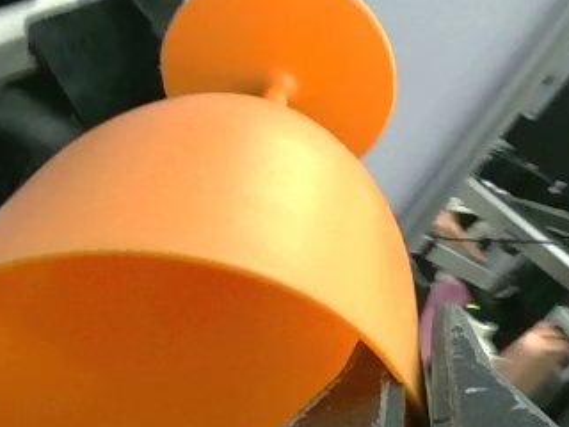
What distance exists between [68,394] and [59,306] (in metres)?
0.017

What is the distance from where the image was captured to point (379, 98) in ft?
0.818

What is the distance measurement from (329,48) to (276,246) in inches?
5.92

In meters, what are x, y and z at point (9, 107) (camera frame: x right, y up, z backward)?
(-0.095, 0.038, -0.296)

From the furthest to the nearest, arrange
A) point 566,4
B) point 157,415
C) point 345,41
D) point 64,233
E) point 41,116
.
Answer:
point 566,4 → point 41,116 → point 345,41 → point 157,415 → point 64,233

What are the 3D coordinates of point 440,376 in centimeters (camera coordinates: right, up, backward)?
(2.1, -2.2, -10.1)

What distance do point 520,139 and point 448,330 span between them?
0.908 metres

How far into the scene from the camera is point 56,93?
322 millimetres

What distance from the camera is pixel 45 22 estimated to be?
33.1 centimetres

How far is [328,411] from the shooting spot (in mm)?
90

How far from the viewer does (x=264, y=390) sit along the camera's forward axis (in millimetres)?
169

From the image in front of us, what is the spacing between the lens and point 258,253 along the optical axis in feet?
0.337

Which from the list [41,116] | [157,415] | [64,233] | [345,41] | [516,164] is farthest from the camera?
[516,164]

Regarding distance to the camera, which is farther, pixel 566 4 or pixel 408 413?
pixel 566 4

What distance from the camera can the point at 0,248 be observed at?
0.110 meters

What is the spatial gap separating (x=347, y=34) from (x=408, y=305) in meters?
0.139

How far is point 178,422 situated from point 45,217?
6.7 cm

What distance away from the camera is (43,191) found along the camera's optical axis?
0.405ft

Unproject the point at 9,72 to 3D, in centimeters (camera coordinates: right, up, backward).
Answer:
(-10.1, 5.4, -31.6)

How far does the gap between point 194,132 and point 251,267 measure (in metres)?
0.040

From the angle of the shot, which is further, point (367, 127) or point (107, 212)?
point (367, 127)

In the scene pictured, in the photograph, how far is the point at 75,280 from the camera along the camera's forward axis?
16.3 centimetres

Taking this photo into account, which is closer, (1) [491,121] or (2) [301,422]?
(2) [301,422]
